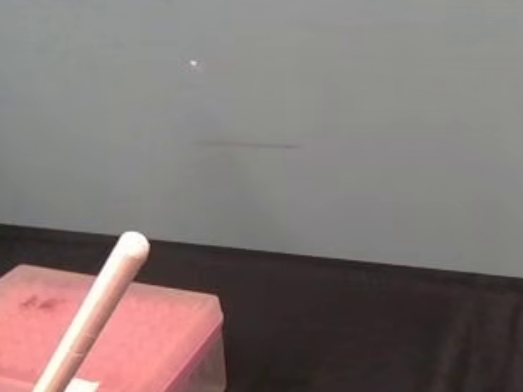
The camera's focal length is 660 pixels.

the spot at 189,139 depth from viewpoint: 0.771m
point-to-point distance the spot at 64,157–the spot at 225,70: 0.247m
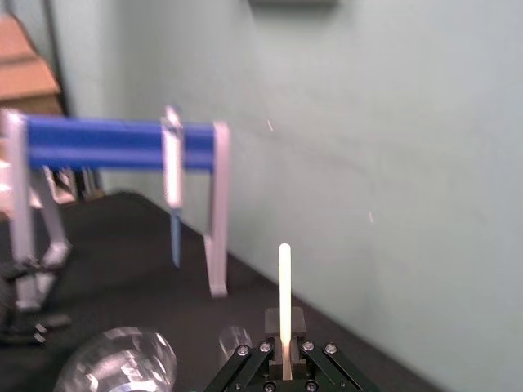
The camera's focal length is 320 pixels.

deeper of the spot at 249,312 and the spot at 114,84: The spot at 114,84
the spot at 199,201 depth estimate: 1.142m
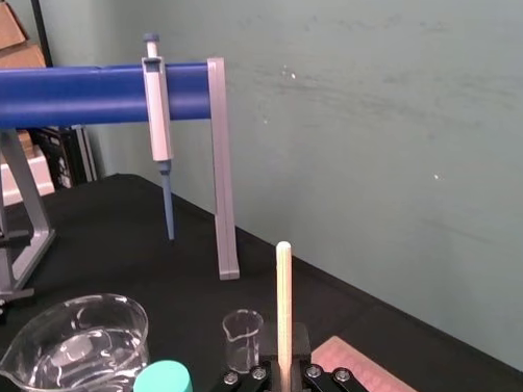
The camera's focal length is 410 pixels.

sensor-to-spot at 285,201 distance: 0.979m
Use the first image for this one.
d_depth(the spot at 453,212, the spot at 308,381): 0.362m
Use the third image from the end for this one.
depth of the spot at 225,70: 0.722m
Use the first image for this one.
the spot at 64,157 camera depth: 0.840m
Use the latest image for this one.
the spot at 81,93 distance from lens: 0.479m
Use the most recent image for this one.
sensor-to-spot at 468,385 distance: 0.391m
